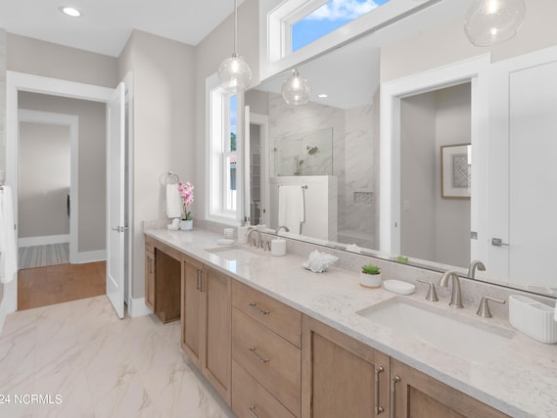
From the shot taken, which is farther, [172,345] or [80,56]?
[80,56]

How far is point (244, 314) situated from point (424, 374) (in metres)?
0.95

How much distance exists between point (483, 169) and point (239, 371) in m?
1.46

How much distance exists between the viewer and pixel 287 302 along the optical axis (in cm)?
126

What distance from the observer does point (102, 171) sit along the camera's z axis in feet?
18.3

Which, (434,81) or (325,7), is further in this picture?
(325,7)

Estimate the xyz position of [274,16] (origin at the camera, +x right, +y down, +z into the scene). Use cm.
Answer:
(-3, -147, 239)

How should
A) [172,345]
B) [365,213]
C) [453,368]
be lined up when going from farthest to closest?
1. [172,345]
2. [365,213]
3. [453,368]

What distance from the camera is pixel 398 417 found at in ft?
2.81

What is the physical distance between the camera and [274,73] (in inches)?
92.9

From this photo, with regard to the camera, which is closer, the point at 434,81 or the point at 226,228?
the point at 434,81

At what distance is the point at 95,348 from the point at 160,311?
0.58 m

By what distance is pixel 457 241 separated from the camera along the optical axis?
127cm

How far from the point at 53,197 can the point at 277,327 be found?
23.7 ft

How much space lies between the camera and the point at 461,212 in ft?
4.12

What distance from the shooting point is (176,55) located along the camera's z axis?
3470 mm

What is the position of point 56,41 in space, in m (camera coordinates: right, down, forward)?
(-2.41, -1.81, 3.47)

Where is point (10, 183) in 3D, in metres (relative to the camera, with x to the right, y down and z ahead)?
(-2.73, -0.26, 3.27)

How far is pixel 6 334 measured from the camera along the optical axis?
9.24 ft

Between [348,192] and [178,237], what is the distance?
5.67ft

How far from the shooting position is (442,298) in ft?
4.10

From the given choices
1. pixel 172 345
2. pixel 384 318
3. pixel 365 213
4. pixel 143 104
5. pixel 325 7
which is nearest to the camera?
pixel 384 318

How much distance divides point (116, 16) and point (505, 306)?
145 inches
